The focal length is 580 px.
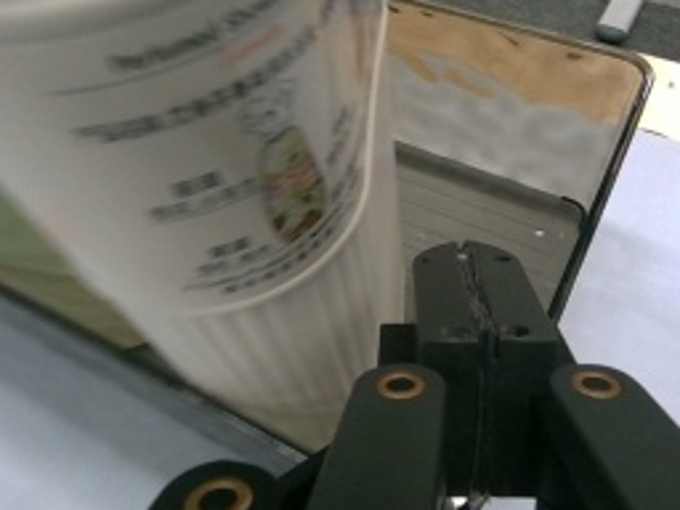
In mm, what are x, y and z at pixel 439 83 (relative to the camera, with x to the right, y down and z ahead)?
(40, -68, 227)

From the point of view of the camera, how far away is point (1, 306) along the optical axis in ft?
0.807

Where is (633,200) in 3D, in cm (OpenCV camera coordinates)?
(12.5, -2.3, 23.2)

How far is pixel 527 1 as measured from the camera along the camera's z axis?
133.7 centimetres

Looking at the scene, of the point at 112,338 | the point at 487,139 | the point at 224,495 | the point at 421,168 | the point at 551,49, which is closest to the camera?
the point at 224,495

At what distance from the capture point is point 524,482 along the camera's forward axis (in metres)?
0.077

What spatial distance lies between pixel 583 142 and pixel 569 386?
16.7 centimetres

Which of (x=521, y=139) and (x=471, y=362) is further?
(x=521, y=139)

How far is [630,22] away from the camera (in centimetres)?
120.9

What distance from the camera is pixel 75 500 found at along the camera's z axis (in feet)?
0.654

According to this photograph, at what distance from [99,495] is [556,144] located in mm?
204

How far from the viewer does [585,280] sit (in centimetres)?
21.5

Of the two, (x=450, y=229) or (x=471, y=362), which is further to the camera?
(x=450, y=229)

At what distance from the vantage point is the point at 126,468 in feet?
0.664

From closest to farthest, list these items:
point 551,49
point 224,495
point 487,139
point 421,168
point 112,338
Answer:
point 224,495, point 112,338, point 551,49, point 487,139, point 421,168

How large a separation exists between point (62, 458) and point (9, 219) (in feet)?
0.313

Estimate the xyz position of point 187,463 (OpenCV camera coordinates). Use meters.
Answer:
(-0.050, 0.070, 0.200)

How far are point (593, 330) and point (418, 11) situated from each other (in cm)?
13.3

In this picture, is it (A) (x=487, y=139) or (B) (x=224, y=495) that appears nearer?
(B) (x=224, y=495)

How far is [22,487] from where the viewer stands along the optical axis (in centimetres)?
20.4

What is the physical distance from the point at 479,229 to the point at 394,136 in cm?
6.3

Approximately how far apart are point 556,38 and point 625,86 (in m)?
0.028

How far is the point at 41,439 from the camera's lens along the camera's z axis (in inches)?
8.37
